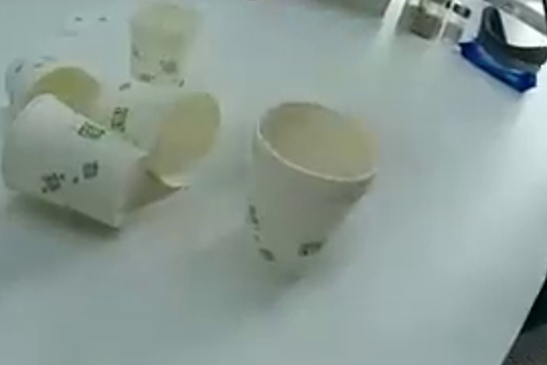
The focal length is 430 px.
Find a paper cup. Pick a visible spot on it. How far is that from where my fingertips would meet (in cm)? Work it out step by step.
Where the fingertips would meet: at (252, 359), depth ≈ 12.4 cm
Paper cup: at (315, 155), depth ≈ 26.0 cm
Ahead = object depth - fingertip depth = 26.0 - 12.4 = 13.6 cm
Right of the fingertips ≈ 3.5 cm
Down from the fingertips ≈ -7.4 cm
Total distance = sqrt(ahead^2 + right^2 + down^2) = sqrt(13.6^2 + 3.5^2 + (-7.4)^2) = 15.9 cm
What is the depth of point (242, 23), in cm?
60.7
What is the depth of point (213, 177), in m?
0.339
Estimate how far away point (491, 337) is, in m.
0.277
